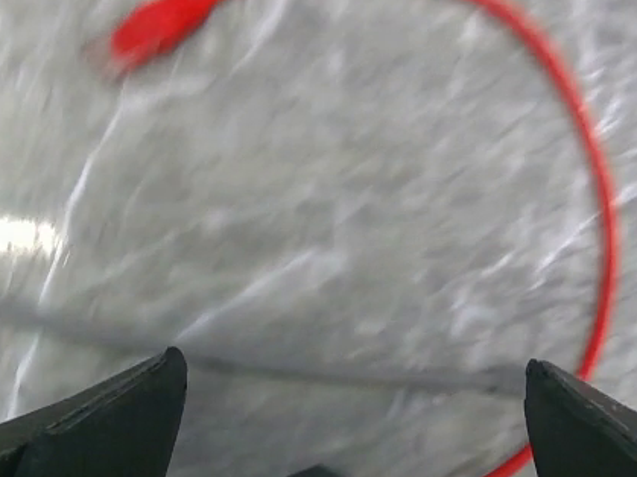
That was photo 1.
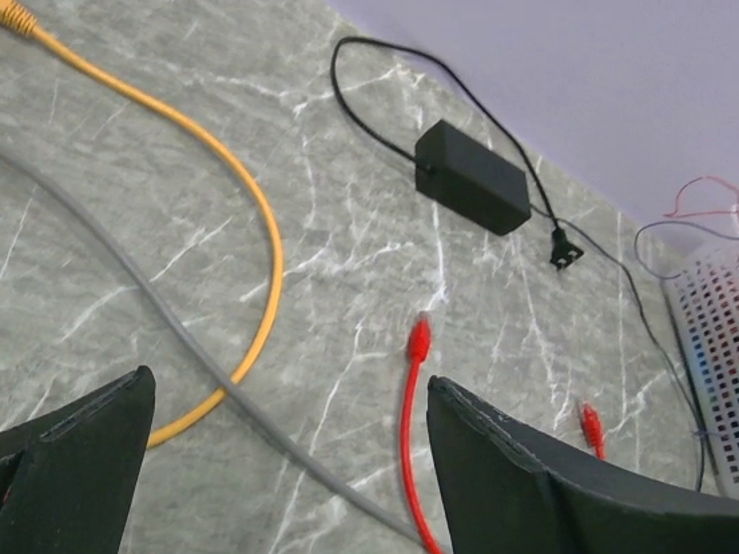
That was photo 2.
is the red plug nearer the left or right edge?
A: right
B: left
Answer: A
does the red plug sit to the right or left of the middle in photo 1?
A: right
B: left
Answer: B
